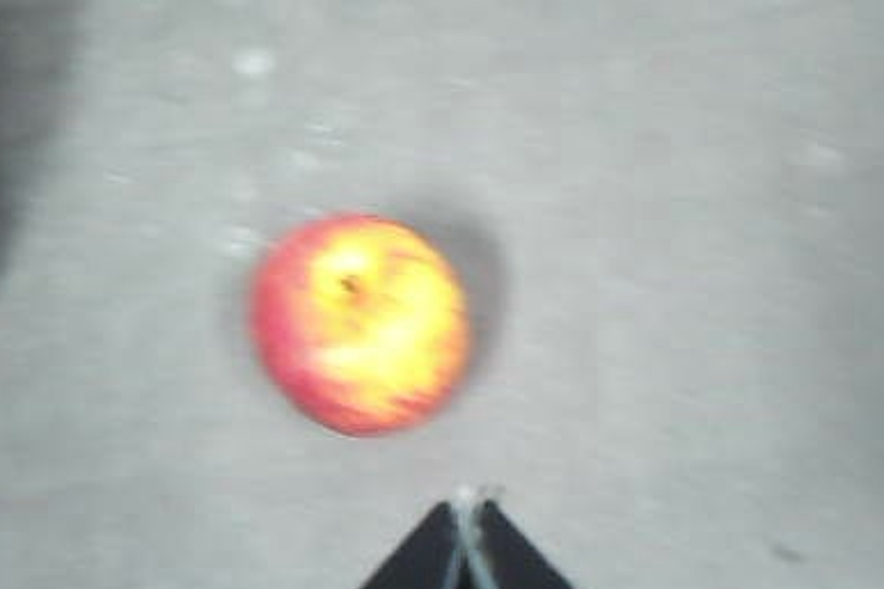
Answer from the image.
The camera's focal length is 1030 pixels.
the apple at pixel (x=362, y=324) lateral position vs fingertips: 0.03 meters to the left
the apple at pixel (x=362, y=324) axial distance ahead of gripper: 0.20 meters
